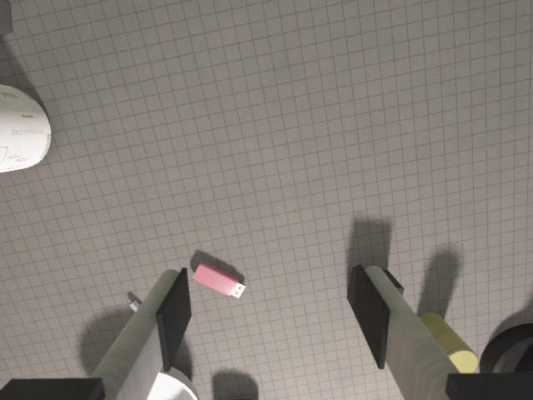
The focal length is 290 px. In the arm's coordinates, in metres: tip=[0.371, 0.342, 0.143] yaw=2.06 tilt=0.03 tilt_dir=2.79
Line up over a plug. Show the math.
Plug: at (218, 279)
Going straight down, the gripper lands at: (266, 194)
Error right in the picture ≈ -0.046 m
Error up in the picture ≈ -0.078 m
Picture right, in the arm's axes = (cos(yaw), sin(yaw)) = (cos(2.06), sin(2.06)) = (-0.470, 0.883)
Picture up, in the arm's axes = (-sin(yaw), cos(yaw)) = (-0.883, -0.470)
Move = error right * picture right + error up * picture up = -0.046 * (-0.470, 0.883) + (-0.078) * (-0.883, -0.470) = (0.090, -0.004) m
Goal = tip + move = (0.371, 0.342) + (0.090, -0.004) = (0.461, 0.338) m
Distance to move = sqrt(0.090^2 + (-0.004)^2) = 0.090 m
Already lined up (within 0.02 m)? 0.090 >= 0.02, so no
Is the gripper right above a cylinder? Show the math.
Cylinder: at (450, 342)
Going straight down, the gripper lands at: (266, 194)
Error right in the picture ≈ 0.155 m
Error up in the picture ≈ -0.124 m
Picture right, in the arm's axes = (cos(yaw), sin(yaw)) = (cos(2.06), sin(2.06)) = (-0.470, 0.883)
Picture up, in the arm's axes = (-sin(yaw), cos(yaw)) = (-0.883, -0.470)
Move = error right * picture right + error up * picture up = 0.155 * (-0.470, 0.883) + (-0.124) * (-0.883, -0.470) = (0.037, 0.195) m
Goal = tip + move = (0.371, 0.342) + (0.037, 0.195) = (0.408, 0.537) m
Distance to move = sqrt(0.037^2 + 0.195^2) = 0.198 m
Lined up (within 0.02 m)? 0.198 >= 0.02, so no
